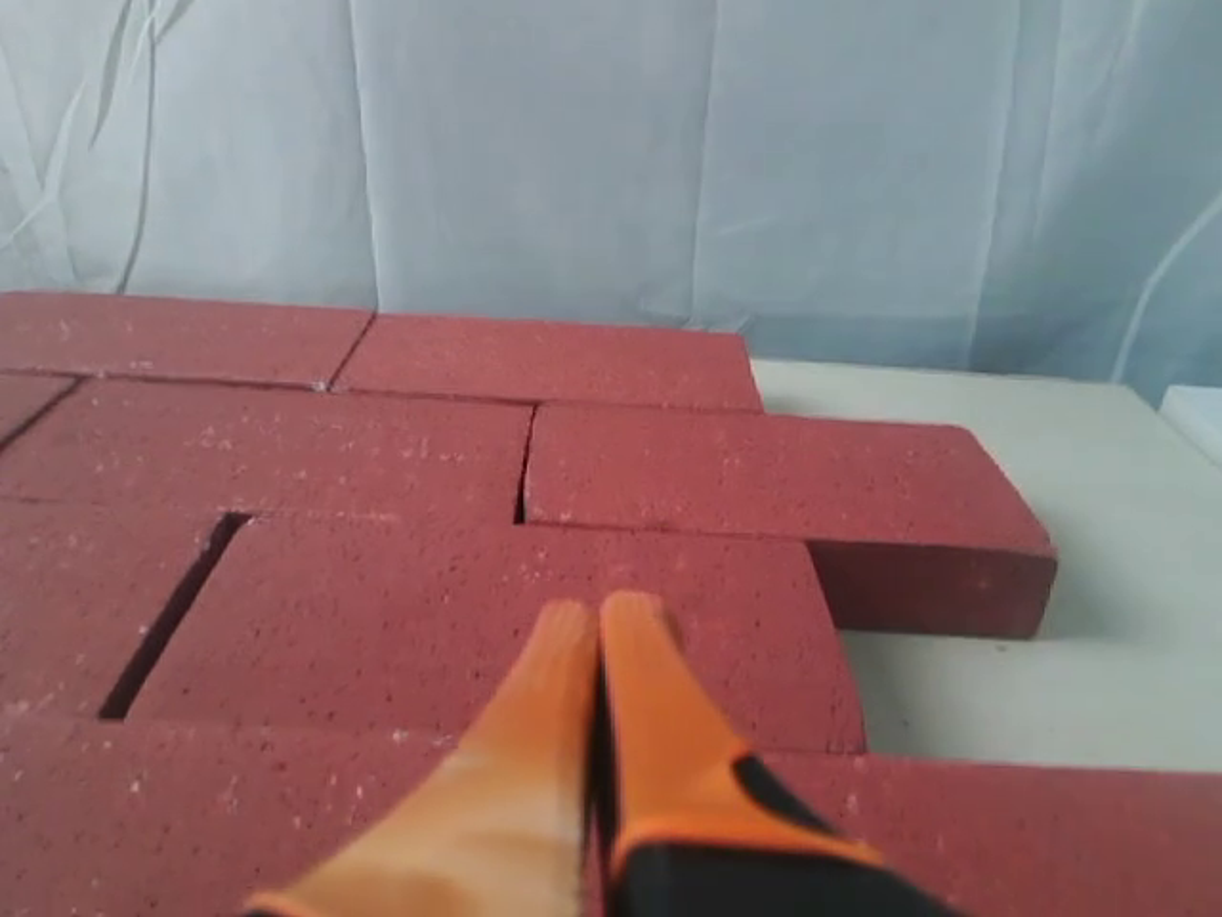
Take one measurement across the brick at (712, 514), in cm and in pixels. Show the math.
Real size ≈ 23.3 cm
Endpoints: (526, 503), (1046, 536)
Apparent size = √((1046 − 526)² + (536 − 503)²) = 521 px
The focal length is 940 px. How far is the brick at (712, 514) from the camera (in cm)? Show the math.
Depth = focal length × real size ÷ apparent size = 940 × 23.3 ÷ 521 = 42.0 cm
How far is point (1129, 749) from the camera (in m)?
0.381
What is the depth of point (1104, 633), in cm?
44.6
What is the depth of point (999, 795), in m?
0.272
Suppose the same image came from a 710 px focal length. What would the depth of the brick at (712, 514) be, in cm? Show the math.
Depth = focal length × real size ÷ apparent size = 710 × 23.3 ÷ 521 = 31.8 cm
